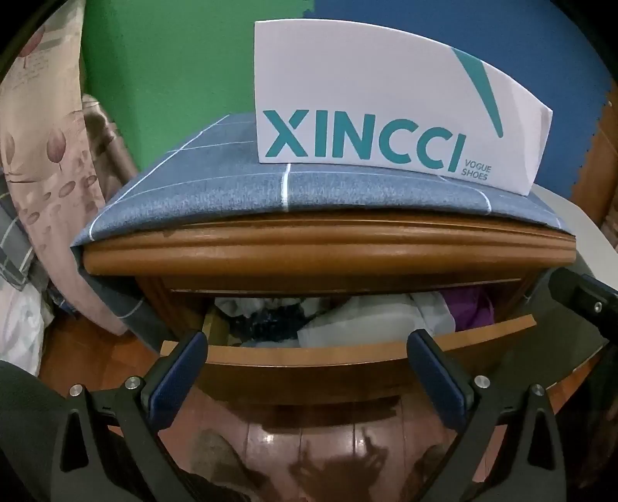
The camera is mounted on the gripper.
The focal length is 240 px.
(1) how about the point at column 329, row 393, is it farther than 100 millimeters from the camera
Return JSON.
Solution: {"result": true}
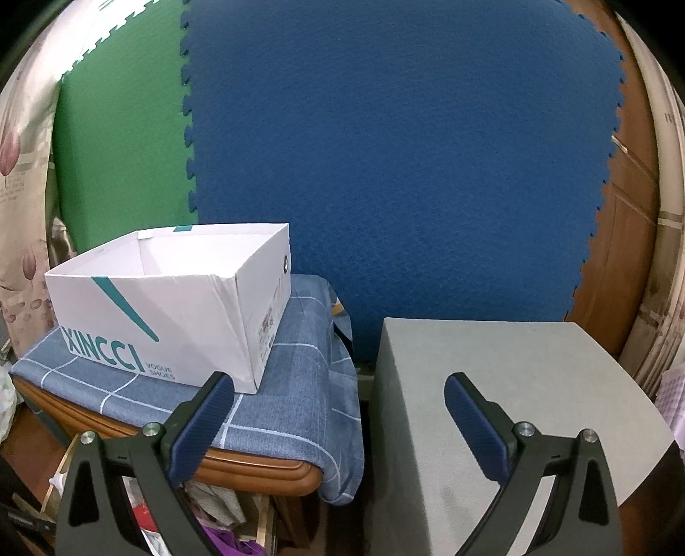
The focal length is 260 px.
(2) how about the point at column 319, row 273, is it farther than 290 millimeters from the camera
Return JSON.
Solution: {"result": true}
